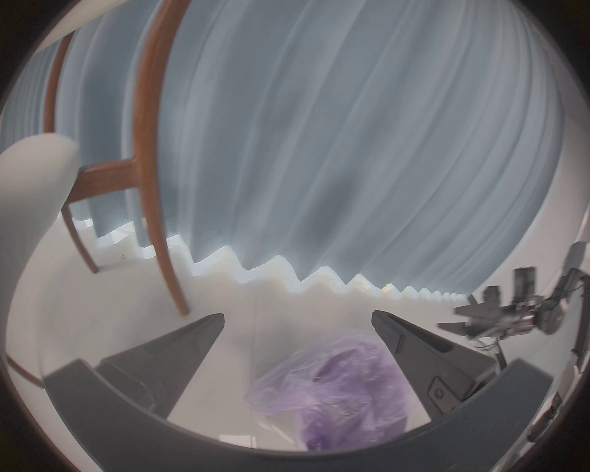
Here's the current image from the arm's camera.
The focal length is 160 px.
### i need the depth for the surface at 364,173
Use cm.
Estimated at 36.6cm.

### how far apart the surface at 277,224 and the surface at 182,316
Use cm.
The distance is about 37.6cm.

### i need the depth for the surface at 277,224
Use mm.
Close to 469mm.

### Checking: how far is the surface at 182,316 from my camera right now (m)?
I'd estimate 0.353m.

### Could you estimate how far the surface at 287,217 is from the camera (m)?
Roughly 0.484m.

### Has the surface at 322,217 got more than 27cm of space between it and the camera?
Yes

